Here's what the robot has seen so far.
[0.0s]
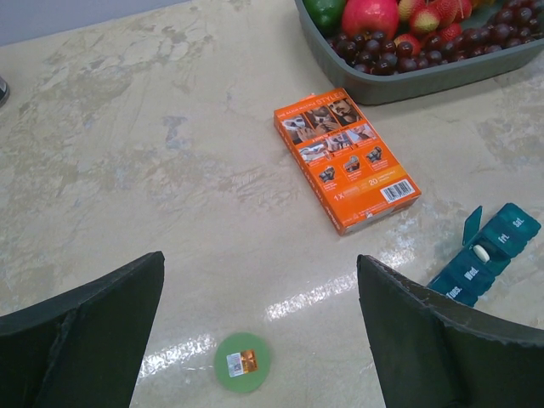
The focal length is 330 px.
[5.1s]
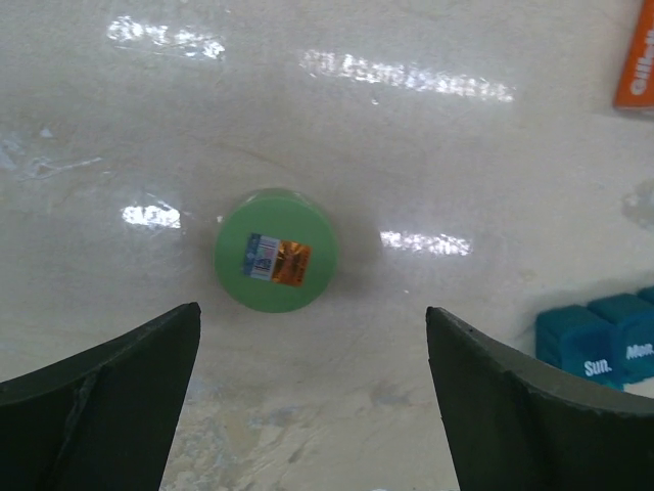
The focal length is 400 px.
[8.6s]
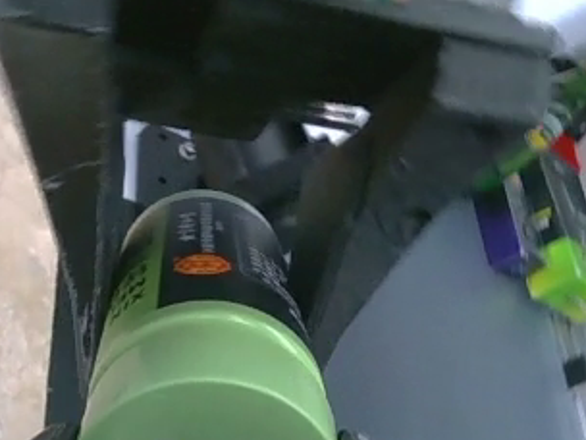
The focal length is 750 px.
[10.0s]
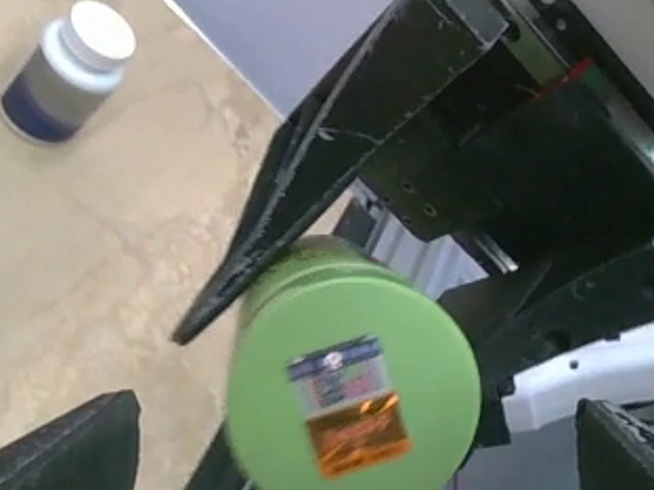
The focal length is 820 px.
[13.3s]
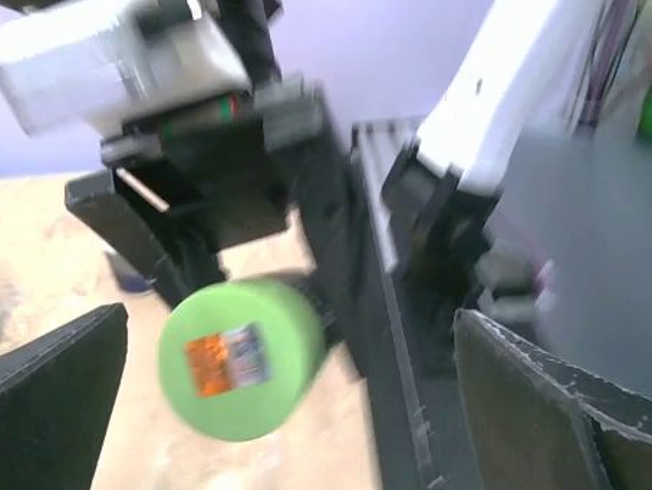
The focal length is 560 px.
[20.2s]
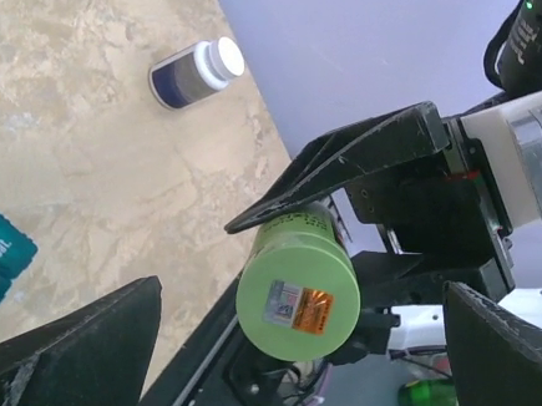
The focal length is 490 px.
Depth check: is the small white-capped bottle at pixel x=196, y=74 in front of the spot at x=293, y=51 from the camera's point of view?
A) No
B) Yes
B)
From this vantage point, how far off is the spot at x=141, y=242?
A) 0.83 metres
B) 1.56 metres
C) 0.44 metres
C)
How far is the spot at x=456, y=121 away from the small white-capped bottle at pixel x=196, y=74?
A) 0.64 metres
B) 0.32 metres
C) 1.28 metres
B)
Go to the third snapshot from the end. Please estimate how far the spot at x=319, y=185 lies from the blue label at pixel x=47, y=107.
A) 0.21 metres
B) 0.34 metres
B)
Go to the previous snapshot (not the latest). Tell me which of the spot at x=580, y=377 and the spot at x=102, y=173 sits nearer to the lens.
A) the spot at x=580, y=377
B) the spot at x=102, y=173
A)
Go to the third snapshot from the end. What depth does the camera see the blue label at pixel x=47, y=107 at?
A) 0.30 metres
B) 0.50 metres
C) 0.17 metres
B)
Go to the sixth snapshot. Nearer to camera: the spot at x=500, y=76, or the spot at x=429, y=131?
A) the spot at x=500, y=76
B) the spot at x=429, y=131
B)
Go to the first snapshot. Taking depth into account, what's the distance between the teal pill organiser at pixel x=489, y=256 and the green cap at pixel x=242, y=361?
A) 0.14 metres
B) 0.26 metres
B)
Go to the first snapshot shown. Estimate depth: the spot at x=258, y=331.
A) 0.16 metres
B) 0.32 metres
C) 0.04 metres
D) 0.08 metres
B)
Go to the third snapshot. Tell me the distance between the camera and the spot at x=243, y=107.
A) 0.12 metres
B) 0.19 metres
B)
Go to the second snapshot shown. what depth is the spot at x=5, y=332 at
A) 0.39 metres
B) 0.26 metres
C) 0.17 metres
C)
